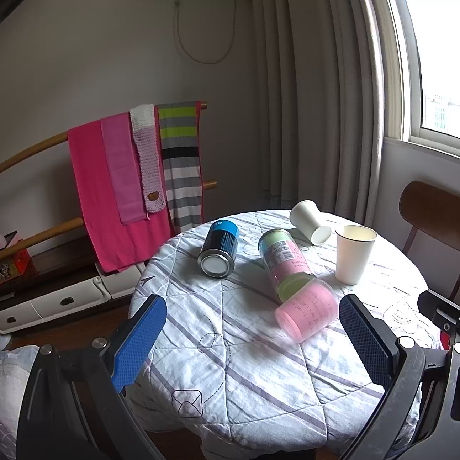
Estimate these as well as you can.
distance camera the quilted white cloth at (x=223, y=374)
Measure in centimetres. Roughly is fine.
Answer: Approx. 22 centimetres.
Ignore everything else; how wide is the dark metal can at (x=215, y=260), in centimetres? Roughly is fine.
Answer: Approx. 6 centimetres.
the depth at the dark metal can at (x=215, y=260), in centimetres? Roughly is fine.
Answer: Approx. 36 centimetres.
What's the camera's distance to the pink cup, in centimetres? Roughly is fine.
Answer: Approx. 25 centimetres.
